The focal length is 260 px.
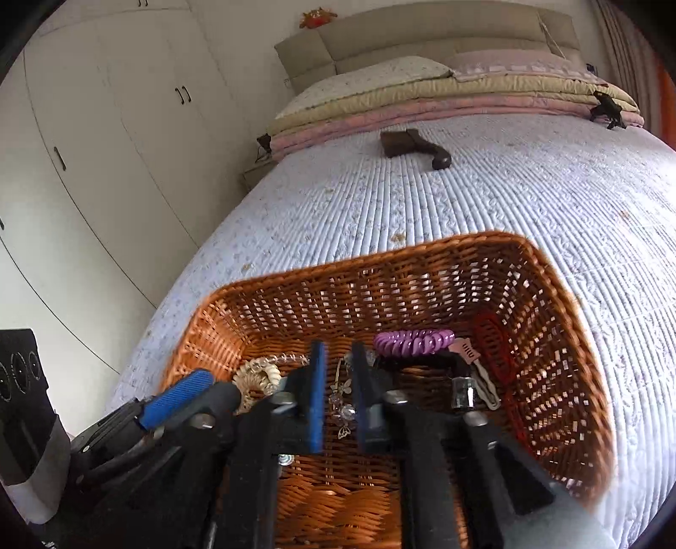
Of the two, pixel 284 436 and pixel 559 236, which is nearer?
pixel 284 436

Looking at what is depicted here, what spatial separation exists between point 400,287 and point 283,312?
10.2 centimetres

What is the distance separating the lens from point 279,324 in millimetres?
231

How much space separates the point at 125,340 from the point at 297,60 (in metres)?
1.673

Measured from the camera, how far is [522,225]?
244 millimetres

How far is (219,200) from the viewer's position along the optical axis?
1.385 m

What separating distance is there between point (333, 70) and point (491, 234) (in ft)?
4.818

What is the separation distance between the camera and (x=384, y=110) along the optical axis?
773mm

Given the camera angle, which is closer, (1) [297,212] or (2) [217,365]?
(2) [217,365]

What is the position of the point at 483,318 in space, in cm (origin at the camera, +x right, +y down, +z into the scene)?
(11.2, 3.3, 17.7)

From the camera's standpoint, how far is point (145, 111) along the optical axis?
0.856 m

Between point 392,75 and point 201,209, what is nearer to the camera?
point 392,75

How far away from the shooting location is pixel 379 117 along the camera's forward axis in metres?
0.785

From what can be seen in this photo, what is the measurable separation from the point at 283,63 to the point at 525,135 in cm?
140.6

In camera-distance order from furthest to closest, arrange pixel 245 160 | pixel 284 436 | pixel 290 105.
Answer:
1. pixel 245 160
2. pixel 290 105
3. pixel 284 436

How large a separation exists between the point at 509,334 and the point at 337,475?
0.150m

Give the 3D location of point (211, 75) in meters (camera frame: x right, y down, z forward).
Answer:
(-0.863, -1.381, 1.246)

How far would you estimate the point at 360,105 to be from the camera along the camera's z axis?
0.790m

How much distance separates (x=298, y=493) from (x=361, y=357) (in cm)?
10.9

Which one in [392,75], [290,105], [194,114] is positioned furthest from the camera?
[194,114]

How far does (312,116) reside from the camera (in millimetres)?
850

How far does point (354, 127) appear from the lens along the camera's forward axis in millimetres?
823

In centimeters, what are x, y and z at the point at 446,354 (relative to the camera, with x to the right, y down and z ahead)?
(5.9, 4.3, 12.7)
